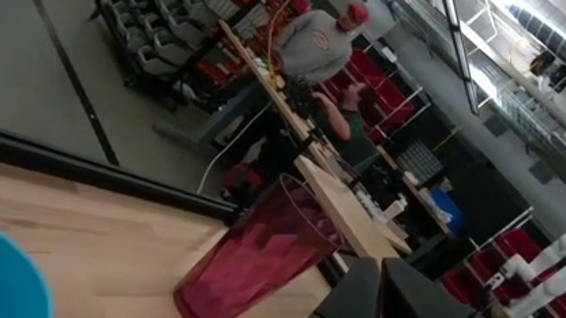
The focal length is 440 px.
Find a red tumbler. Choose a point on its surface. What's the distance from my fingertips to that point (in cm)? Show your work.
Where the fingertips would meet: pixel (380, 282), depth ≈ 11.0 cm
Red tumbler: pixel (284, 236), depth ≈ 39.7 cm
Forward = object depth - fingertip depth = 39.7 - 11.0 = 28.7 cm
Right of the fingertips ≈ -6.0 cm
Down from the fingertips ≈ 1.0 cm
Distance = √(forward² + right² + down²) = √(28.7² + (-6.0)² + 1.0²) = 29.3 cm
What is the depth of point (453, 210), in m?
4.427
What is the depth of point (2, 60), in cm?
216.4
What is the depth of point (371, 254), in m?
0.557
